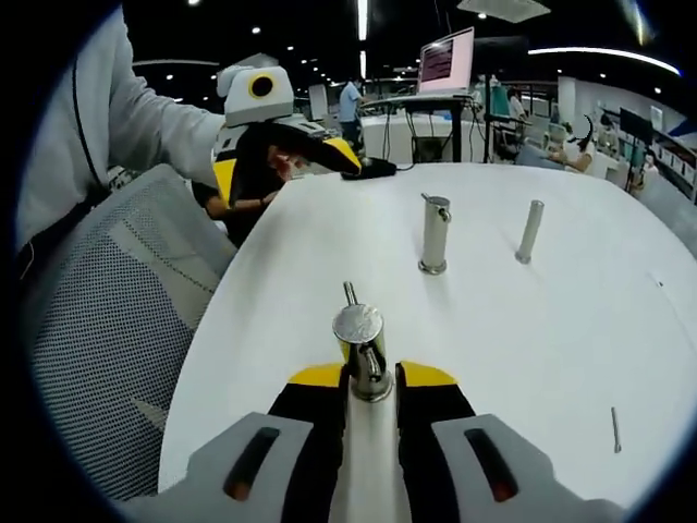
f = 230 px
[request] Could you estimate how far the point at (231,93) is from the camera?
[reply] 15.2cm from the camera.
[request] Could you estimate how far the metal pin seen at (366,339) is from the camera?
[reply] 8.4cm from the camera.
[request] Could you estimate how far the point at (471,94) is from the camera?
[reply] 43.7cm from the camera.
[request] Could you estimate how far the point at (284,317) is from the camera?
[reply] 17.3cm from the camera.
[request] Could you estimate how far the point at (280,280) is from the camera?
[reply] 21.0cm from the camera.
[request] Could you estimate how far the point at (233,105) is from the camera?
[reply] 16.2cm from the camera.
